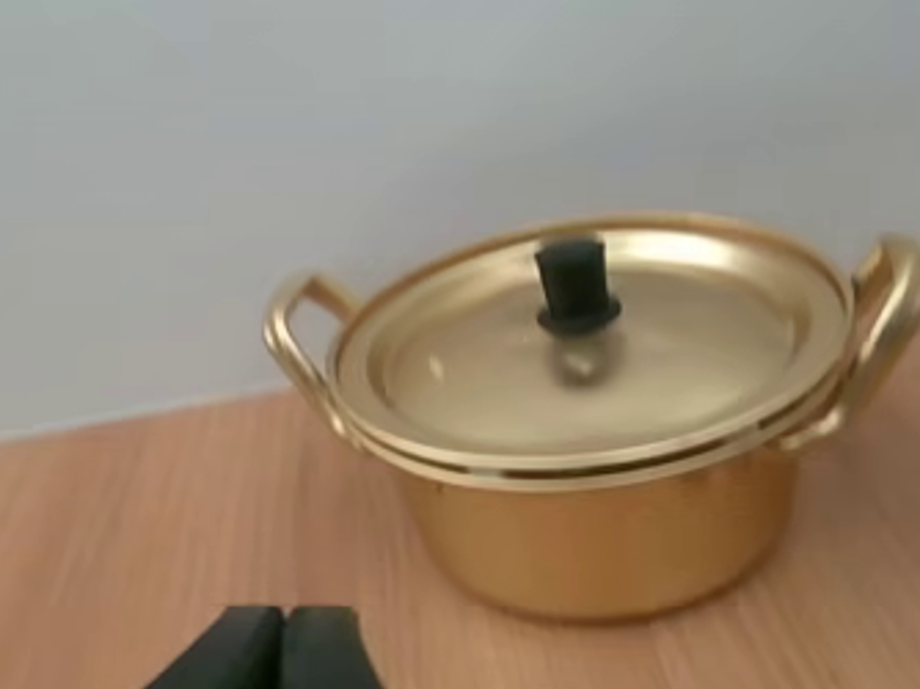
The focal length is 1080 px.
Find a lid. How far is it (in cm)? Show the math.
Position in the image: (621, 343)
Edge pixels: (333, 378), (850, 313)
Size in pixels = sqrt((850 - 333)^2 + (378 - 313)^2) = 521 px
Actual size ≈ 16.0 cm
Depth = focal length * actual size / size in pixels = 1080 * 16.0 / 521 = 33.2 cm
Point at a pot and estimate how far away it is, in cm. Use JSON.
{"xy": [596, 398], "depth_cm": 31.1}
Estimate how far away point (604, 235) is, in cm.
40.4
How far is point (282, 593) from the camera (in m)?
0.377
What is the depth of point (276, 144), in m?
0.455
